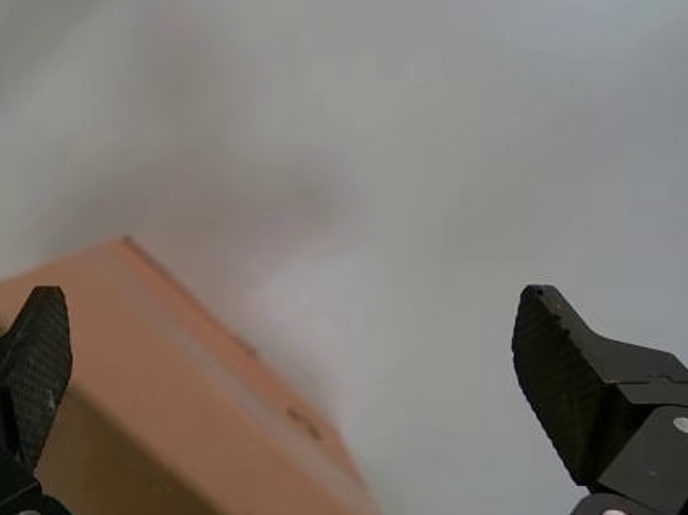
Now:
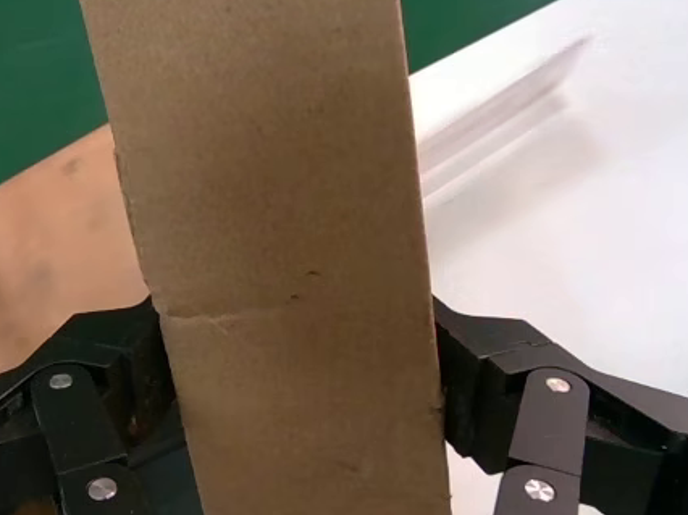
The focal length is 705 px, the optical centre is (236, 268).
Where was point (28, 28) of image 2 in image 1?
out of view
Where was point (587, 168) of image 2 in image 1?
out of view
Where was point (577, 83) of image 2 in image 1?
out of view
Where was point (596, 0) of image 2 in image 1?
out of view
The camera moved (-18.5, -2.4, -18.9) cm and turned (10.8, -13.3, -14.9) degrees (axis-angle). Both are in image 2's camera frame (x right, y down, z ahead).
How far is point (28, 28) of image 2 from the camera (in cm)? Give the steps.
Same point in image 1: out of view, so can't triangulate
Depth ≈ 65.7 cm
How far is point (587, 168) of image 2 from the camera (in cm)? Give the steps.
Same point in image 1: out of view, so can't triangulate
Depth ≈ 59.1 cm
